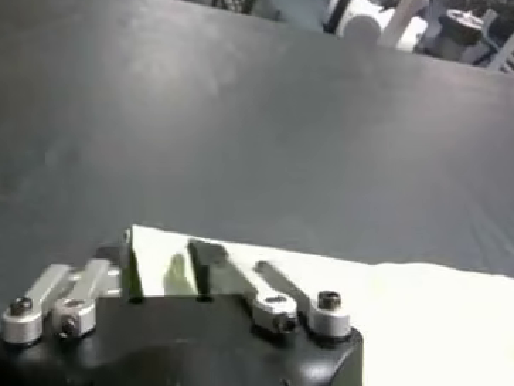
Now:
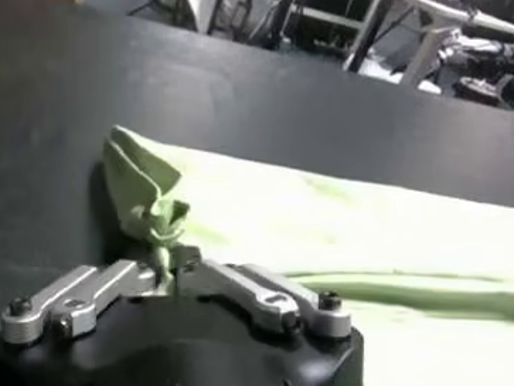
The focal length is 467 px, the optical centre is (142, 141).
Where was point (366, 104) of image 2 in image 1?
[365, 78]
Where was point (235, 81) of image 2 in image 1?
[238, 63]
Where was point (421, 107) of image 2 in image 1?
[418, 76]
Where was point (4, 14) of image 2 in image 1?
out of view
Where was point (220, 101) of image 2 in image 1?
[225, 90]
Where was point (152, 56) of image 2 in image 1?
[153, 39]
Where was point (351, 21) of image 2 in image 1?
out of view
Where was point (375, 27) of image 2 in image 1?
out of view
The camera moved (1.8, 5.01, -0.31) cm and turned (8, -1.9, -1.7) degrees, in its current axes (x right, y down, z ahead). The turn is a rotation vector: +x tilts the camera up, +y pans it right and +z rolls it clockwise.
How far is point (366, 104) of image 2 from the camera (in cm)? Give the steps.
Same point in image 1: (365, 78)
Lens distortion: small
With the camera's turn undone = (365, 78) rotated by (-8, 1.9, 1.7) degrees = (383, 150)
Parallax in y = 150 - 104 = 46 px
Pixels from centre = 150 - 141 = 9 px
Depth = (focal length * move down - pixels from centre * move ahead) / parallax = (467 * 5.01 - 9 * (-0.31)) / 46 = (2339.67 - (-2.79)) / 46 = 2342.46 / 46 = 50.9 cm
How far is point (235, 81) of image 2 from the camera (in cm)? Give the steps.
Same point in image 1: (238, 63)
Lens distortion: small
With the camera's turn undone = (238, 63) rotated by (-8, 1.9, 1.7) degrees = (254, 132)
Parallax in y = 132 - 81 = 51 px
Pixels from centre = 132 - 141 = -9 px
Depth = (focal length * move down - pixels from centre * move ahead) / parallax = (467 * 5.01 - (-9) * (-0.31)) / 51 = (2339.67 - 2.79) / 51 = 2336.88 / 51 = 45.8 cm
